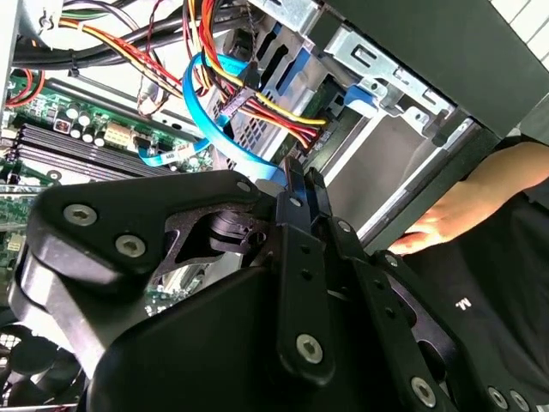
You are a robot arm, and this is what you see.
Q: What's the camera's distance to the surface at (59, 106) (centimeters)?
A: ~26.5 cm
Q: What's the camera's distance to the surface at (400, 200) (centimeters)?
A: ~20.8 cm
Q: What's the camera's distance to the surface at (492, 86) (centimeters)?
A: ~16.0 cm
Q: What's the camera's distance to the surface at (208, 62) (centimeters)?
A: ~14.5 cm
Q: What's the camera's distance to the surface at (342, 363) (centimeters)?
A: ~7.3 cm
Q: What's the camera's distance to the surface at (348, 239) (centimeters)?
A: ~12.1 cm
